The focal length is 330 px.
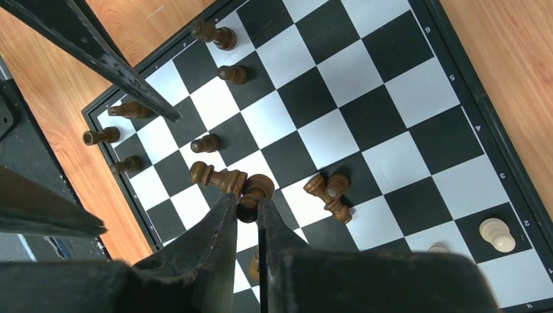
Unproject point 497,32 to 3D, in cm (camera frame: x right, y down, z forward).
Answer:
(14.8, -8.3, 22.6)

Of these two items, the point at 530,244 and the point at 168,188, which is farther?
the point at 168,188

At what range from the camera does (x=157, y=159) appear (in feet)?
1.007

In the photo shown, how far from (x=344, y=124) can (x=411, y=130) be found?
0.046 metres

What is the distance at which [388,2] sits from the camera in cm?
22.5

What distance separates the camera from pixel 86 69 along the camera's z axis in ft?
1.122

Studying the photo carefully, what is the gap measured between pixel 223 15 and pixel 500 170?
0.754 ft

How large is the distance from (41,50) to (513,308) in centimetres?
50.2

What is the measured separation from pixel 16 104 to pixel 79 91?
10.6 cm

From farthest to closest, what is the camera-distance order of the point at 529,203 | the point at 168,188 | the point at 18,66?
the point at 18,66 → the point at 168,188 → the point at 529,203

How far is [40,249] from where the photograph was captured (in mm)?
411

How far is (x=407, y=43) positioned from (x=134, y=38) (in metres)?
0.248

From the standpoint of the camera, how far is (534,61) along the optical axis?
22.3 centimetres

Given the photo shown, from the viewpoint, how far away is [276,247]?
0.085 metres

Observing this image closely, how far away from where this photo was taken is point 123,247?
1.212 ft

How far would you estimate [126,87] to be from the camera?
0.112 meters

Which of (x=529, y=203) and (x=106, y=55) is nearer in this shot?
(x=106, y=55)

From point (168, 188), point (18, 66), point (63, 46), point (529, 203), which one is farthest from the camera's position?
point (18, 66)

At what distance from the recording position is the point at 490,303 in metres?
0.032

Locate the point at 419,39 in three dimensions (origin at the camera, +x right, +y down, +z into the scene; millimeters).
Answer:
(95, -78, 223)

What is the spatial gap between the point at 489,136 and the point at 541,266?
0.094m

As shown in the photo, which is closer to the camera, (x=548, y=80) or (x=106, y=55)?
(x=106, y=55)

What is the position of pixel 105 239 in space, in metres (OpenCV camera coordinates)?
(-0.204, 0.099, 0.377)
